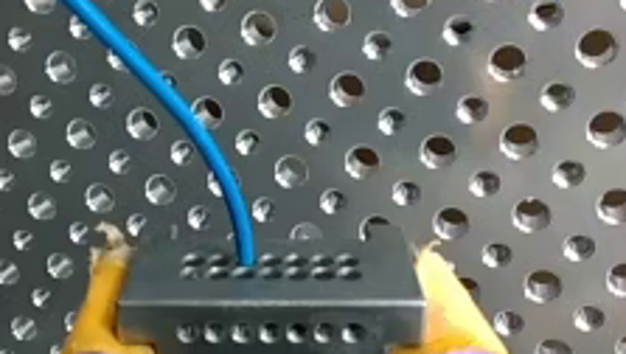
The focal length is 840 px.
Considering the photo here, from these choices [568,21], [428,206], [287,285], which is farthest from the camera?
[428,206]

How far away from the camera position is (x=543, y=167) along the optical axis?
0.711 ft

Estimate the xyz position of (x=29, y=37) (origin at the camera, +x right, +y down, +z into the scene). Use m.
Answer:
(-0.081, -0.040, 0.238)

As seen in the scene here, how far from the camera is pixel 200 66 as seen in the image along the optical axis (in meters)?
0.227

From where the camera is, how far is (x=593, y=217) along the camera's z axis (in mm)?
218

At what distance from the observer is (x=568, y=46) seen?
0.206 meters

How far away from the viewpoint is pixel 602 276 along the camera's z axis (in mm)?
223

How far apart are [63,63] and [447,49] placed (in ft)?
0.354

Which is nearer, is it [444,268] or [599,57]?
[444,268]

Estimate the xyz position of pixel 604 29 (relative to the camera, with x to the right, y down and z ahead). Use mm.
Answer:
(68, -35, 203)

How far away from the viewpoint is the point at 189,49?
9.06 inches

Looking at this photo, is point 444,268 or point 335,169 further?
point 335,169

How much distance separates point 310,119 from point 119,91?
5.5 cm

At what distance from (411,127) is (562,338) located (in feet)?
0.228

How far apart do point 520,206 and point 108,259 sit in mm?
131

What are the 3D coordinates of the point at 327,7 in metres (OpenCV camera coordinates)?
(0.004, -0.044, 0.217)

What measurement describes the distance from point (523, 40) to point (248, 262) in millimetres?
115

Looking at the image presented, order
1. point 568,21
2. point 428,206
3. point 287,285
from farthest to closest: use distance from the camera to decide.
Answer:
point 428,206, point 568,21, point 287,285

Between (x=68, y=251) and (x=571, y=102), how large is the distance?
151 mm

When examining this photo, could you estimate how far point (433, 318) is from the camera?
11.8cm

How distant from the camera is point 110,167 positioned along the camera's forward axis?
0.243 metres

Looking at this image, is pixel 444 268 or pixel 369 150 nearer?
pixel 444 268

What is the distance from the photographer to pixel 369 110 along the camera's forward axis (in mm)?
221
